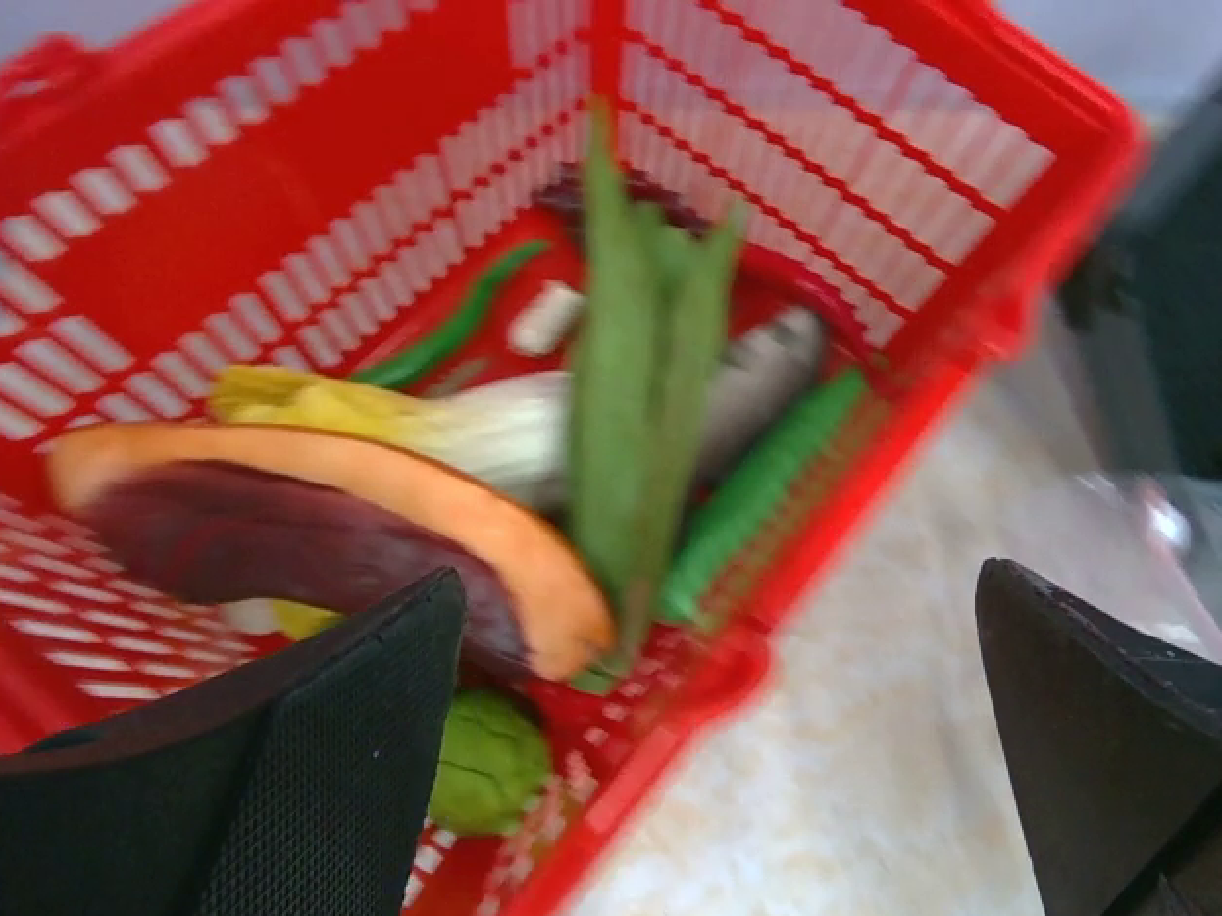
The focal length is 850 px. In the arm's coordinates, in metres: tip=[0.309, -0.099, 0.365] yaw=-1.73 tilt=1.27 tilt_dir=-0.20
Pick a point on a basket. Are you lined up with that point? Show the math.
Basket: at (230, 191)
Going straight down, the gripper lands at: (660, 692)
Gap right in the picture ≈ -0.190 m
Gap up in the picture ≈ 0.211 m
Picture right, in the arm's axes = (cos(yaw), sin(yaw)) = (cos(-1.73), sin(-1.73)) = (-0.159, -0.987)
Picture up, in the arm's axes = (-sin(yaw), cos(yaw)) = (0.987, -0.159)
Move = gap right × picture right + gap up × picture up = -0.190 × (-0.159, -0.987) + 0.211 × (0.987, -0.159) = (0.238, 0.154) m
Target = tip + move = (0.309, -0.099) + (0.238, 0.154) = (0.547, 0.055) m
Length of the move = √(0.238² + 0.154²) = 0.283 m
Lined up (within 0.02 m)? 0.283 ≥ 0.02, so no
